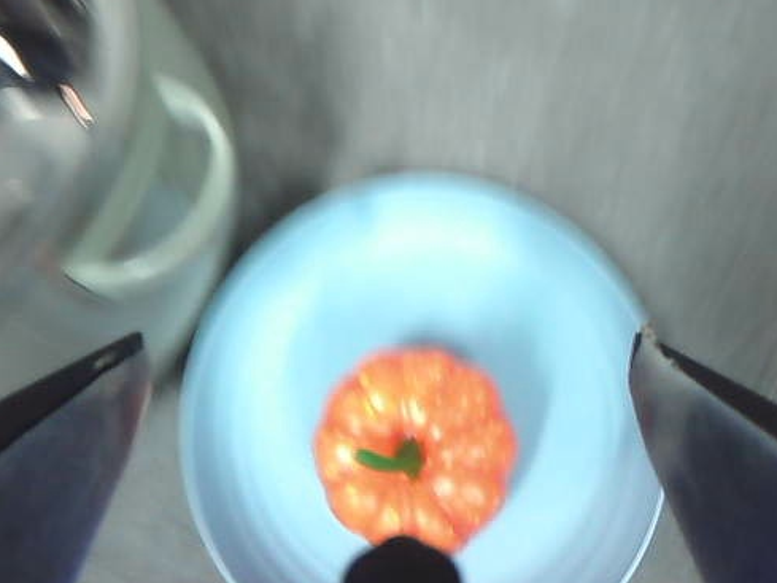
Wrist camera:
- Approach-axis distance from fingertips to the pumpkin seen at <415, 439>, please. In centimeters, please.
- 9.4 centimeters
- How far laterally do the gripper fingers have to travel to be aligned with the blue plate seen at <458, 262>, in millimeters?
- right: 32 millimeters
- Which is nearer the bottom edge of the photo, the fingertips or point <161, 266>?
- the fingertips
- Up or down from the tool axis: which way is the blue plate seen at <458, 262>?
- down
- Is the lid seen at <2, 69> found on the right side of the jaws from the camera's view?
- no
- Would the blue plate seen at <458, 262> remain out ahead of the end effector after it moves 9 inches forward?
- no
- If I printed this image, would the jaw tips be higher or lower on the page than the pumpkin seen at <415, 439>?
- higher
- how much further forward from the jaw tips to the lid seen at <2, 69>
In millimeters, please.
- 236 millimeters
